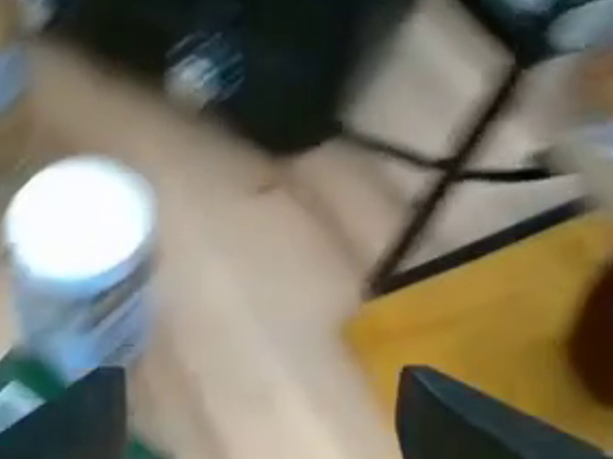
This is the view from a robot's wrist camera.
Could you estimate how far the surface at column 167, row 193 is from the camera?
A) 6.7 inches
B) 14.7 inches
C) 9.9 inches
D) 21.7 inches
B

In terms of depth, which comes first from the camera: the surface at column 564, row 403 or the white-lidded jar seen at column 85, row 252?
A) the surface at column 564, row 403
B) the white-lidded jar seen at column 85, row 252
B

Which has the larger distance to the camera, the surface at column 562, row 35 or the surface at column 178, row 7?
A) the surface at column 562, row 35
B) the surface at column 178, row 7
B

depth of the surface at column 315, row 414
A) 20.9 inches
B) 12.6 inches
B

How far do you reckon the surface at column 564, row 403 is from the white-lidded jar seen at column 85, row 252?
A) 5.3 inches
B) 9.6 inches
C) 31.5 inches
D) 17.4 inches
B

The surface at column 562, row 35 is how far from the surface at column 144, row 319?
A) 10.5 inches
B) 6.9 inches
B

How far would I have to move to get from the surface at column 178, row 7 to the surface at column 315, row 414 in a straight line?
A) 4.8 inches
B) 14.1 inches
C) 2.8 inches
D) 8.3 inches
D

